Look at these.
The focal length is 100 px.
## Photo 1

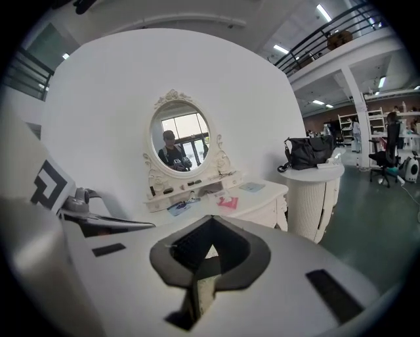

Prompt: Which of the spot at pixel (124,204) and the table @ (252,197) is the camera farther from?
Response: the spot at pixel (124,204)

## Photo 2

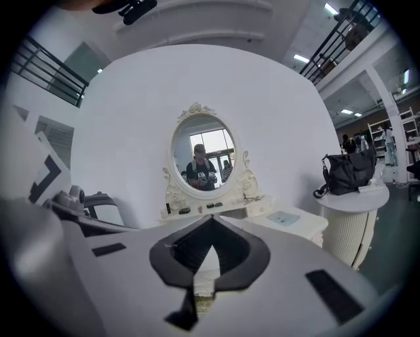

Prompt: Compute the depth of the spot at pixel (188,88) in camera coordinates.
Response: about 68.9 cm

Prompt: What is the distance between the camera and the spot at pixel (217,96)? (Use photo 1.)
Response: about 73.1 cm

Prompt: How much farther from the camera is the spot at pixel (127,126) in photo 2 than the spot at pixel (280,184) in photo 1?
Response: 12.1 cm

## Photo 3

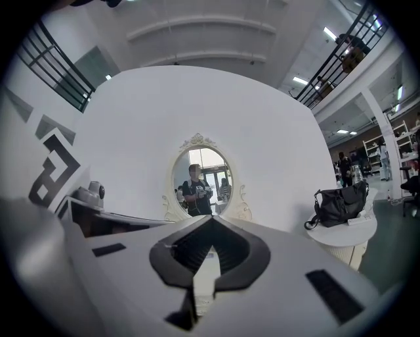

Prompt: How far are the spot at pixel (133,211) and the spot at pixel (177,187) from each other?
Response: about 41.7 cm

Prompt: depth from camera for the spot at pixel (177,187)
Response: about 70.6 cm

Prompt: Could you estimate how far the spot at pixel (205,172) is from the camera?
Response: about 74.0 cm

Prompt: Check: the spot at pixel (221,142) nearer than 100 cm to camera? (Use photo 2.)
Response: yes

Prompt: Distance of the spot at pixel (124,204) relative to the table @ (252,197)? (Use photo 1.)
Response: about 91.7 cm

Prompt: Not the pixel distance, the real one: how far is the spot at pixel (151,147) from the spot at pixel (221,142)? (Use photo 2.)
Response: about 51.4 cm

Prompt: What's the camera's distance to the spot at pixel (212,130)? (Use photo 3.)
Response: about 77.6 cm

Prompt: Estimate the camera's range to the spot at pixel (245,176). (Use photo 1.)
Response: about 82.2 cm

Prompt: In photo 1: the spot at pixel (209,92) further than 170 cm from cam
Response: no

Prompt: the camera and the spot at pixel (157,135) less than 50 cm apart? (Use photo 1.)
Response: no

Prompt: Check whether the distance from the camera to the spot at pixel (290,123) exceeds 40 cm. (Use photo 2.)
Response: yes

